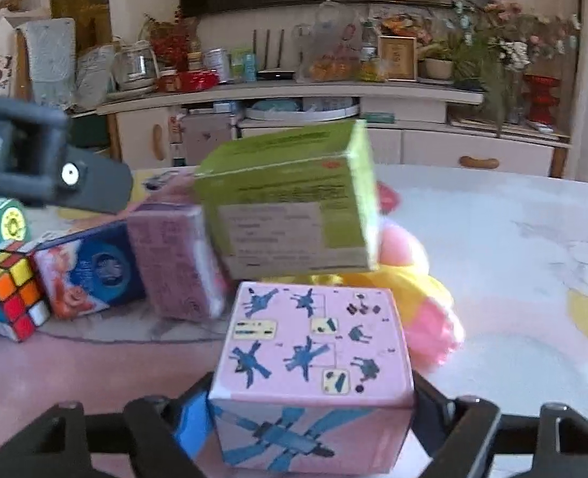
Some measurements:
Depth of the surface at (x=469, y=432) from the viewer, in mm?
67 mm.
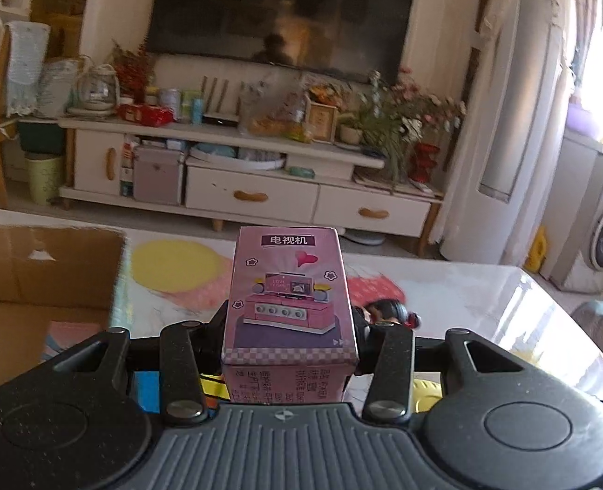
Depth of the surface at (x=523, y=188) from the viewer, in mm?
1268 mm.
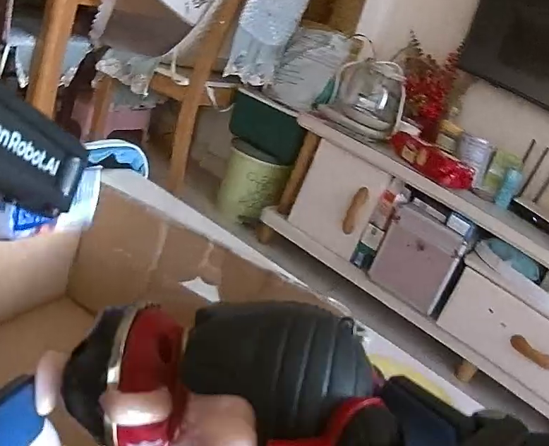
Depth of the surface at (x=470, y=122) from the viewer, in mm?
1455 mm.
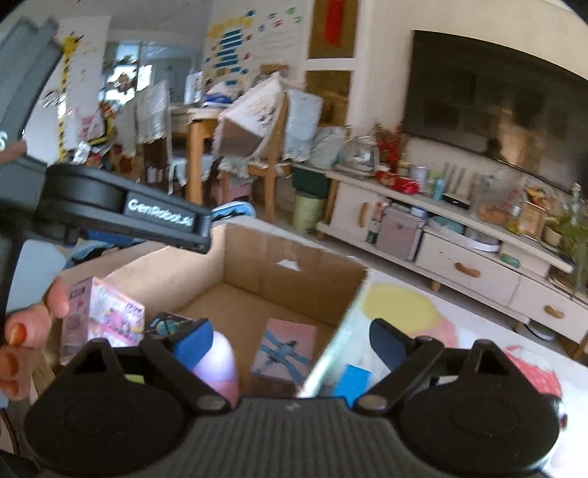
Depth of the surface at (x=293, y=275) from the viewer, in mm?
337 mm.
